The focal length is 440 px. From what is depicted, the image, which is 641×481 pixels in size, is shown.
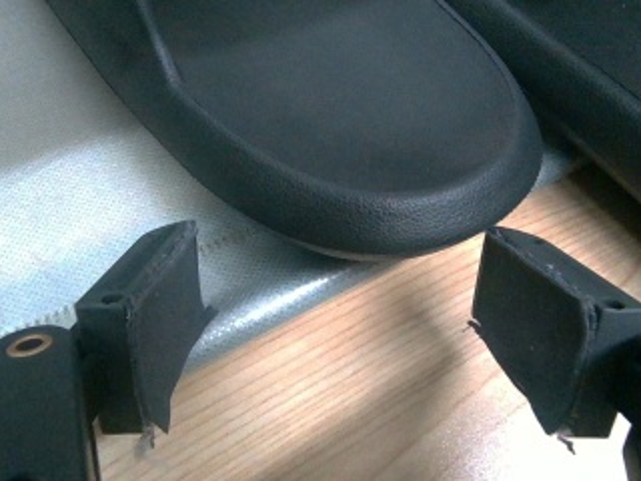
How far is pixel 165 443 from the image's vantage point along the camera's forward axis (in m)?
0.094

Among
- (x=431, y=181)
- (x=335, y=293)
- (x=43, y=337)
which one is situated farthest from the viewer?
(x=335, y=293)

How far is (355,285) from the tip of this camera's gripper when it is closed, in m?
0.009

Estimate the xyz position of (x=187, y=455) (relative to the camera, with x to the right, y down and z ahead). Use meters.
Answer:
(-0.029, 0.047, 0.093)

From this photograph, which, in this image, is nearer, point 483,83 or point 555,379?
point 555,379

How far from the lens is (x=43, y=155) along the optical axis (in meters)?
0.129

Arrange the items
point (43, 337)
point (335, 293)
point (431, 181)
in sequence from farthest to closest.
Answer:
point (335, 293) → point (431, 181) → point (43, 337)

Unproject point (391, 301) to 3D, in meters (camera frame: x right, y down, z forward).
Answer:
(0.019, 0.016, 0.117)

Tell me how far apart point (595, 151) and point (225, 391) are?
0.122 meters

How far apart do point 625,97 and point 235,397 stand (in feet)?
0.417

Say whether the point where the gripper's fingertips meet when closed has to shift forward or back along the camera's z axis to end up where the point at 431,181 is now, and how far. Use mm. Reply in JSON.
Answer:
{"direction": "back", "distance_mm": 20}

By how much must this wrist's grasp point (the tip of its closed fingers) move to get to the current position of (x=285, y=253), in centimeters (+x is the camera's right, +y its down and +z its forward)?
(-1.4, -0.3, 0.4)

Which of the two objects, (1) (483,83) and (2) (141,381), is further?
(1) (483,83)

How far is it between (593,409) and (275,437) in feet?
0.203

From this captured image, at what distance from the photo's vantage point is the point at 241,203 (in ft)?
0.305

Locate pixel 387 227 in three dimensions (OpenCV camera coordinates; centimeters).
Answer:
(1.3, -0.3, 8.9)

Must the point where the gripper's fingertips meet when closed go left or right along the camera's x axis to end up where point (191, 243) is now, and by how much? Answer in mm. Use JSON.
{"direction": "left", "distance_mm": 30}

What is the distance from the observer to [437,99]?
107 mm

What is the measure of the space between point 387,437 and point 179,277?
60mm

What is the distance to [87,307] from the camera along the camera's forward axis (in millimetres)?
60

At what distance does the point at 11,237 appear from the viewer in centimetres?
11.3

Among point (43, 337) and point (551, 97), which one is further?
point (551, 97)

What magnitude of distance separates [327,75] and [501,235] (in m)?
0.056

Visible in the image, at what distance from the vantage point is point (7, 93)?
14.2cm

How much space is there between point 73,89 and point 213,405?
0.120m

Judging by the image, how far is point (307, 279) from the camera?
0.112 m

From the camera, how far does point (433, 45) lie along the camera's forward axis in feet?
0.386
